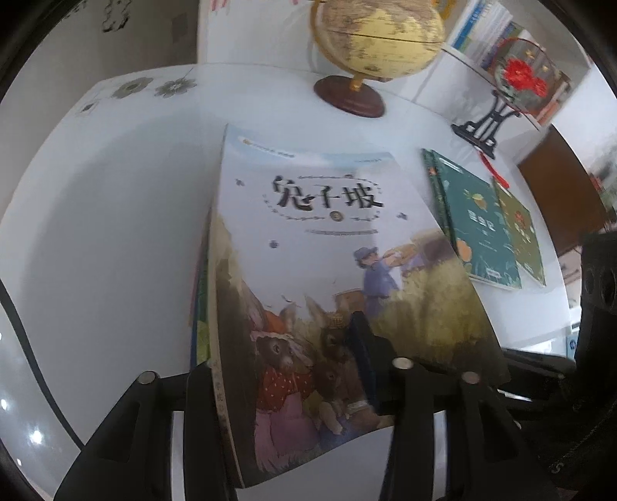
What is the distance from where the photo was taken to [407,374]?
0.070 metres

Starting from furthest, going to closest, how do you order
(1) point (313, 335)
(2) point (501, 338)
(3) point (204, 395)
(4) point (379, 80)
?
(4) point (379, 80) > (2) point (501, 338) > (1) point (313, 335) > (3) point (204, 395)

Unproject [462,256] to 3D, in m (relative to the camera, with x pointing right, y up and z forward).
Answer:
(0.193, 0.001, 0.248)

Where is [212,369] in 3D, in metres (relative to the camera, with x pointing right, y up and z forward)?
(-0.034, -0.041, 0.074)

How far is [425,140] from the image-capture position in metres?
0.359

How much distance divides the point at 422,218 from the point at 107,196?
301mm

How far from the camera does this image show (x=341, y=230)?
15.9 centimetres

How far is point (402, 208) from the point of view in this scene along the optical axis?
0.560ft

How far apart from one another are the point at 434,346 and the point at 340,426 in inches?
2.65

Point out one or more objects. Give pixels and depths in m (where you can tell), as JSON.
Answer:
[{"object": "globe", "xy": [378, 30]}, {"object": "white table", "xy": [115, 212], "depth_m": 0.175}, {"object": "black stand", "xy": [486, 126], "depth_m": 0.391}]

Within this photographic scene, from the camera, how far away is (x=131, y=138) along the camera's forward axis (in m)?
0.215

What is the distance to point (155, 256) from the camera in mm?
172

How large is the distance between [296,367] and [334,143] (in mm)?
269

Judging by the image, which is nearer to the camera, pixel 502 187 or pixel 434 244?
pixel 434 244

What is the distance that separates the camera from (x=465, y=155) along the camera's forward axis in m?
0.391

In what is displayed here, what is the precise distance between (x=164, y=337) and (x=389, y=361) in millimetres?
157

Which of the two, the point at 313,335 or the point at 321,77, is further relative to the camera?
the point at 321,77

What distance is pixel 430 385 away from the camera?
0.064 metres
